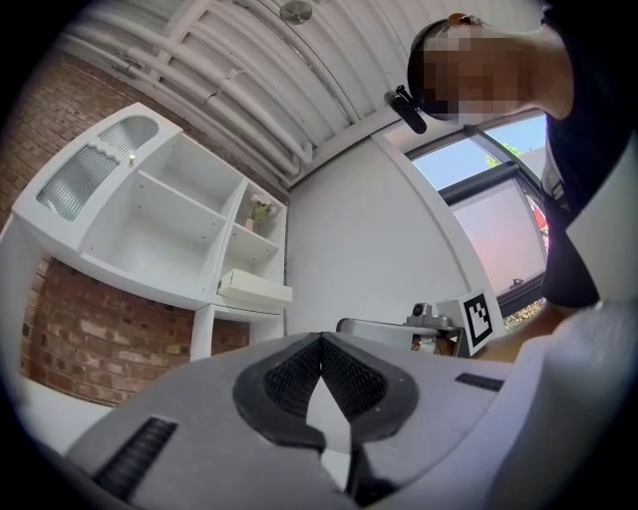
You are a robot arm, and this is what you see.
[request] Compute the depth of the surface at (374, 299) in camera coordinates. [m] Just the number.
[reply] 0.737
[request] What's the range from the camera to the surface at (182, 235) in m? Just the number.
[reply] 0.560
[request] What's the range from the camera to the surface at (405, 133) in m? Just the number.
[reply] 1.157
[request] I'm trying to tell which is farther from the camera, the surface at (238, 168) or the surface at (221, 326).
[reply] surface at (238, 168)
